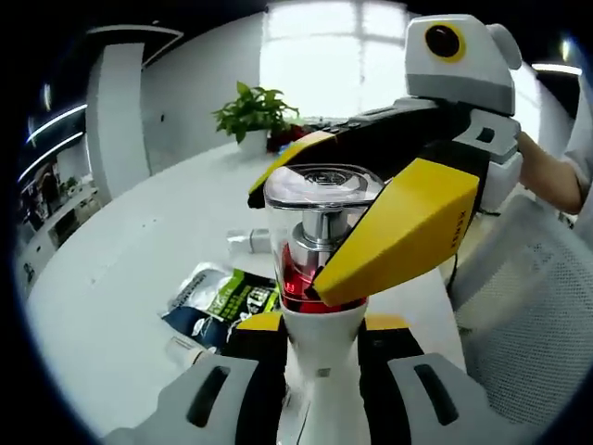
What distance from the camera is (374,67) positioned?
5.040 ft

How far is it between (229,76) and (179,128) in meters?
0.995

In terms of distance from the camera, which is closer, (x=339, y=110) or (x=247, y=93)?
(x=247, y=93)

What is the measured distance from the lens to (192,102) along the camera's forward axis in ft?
5.822

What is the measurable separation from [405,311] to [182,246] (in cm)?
35.7

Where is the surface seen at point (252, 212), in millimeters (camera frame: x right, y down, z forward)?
(-129, -32, 385)

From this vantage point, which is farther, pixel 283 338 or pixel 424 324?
pixel 424 324

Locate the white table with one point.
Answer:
(139, 269)

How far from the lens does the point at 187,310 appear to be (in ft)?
0.596

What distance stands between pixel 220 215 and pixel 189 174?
482mm

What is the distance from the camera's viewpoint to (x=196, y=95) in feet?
5.666

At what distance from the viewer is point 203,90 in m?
1.705

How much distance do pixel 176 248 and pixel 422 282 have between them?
1.293 feet

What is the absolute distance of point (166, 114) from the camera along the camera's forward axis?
1.798m

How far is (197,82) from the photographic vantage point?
5.346 ft

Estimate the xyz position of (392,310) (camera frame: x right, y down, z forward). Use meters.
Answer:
(0.087, 0.093, 0.198)

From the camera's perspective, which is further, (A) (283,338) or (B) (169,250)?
(B) (169,250)

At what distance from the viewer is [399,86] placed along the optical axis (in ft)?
5.310

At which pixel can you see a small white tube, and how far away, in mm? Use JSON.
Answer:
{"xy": [248, 241], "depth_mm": 270}
